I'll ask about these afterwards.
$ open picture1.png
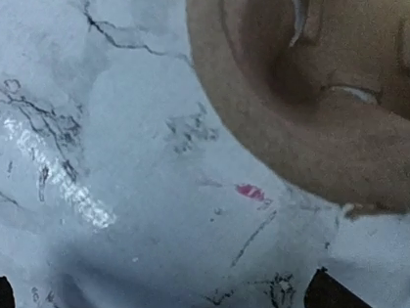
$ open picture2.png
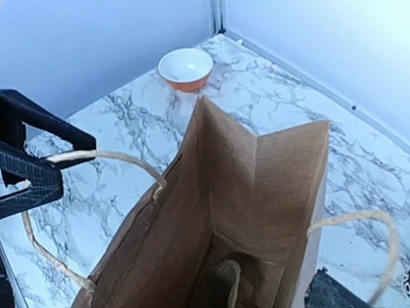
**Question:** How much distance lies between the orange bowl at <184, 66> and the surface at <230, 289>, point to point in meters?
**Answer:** 0.497

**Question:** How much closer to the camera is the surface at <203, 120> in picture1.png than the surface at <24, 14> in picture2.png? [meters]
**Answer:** 0.443

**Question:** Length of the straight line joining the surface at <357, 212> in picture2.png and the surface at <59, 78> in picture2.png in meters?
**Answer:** 0.663

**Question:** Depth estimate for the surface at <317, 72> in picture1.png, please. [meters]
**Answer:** 0.102

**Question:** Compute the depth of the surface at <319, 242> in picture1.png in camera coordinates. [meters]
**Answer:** 0.104

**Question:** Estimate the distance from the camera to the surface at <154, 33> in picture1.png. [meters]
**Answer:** 0.105

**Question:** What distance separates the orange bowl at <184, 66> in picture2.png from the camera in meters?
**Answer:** 0.742

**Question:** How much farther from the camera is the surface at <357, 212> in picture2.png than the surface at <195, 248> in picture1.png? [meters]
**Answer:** 0.425

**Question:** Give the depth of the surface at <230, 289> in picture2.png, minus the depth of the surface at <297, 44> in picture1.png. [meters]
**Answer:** 0.328

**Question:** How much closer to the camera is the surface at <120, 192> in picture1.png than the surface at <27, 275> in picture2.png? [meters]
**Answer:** 0.369

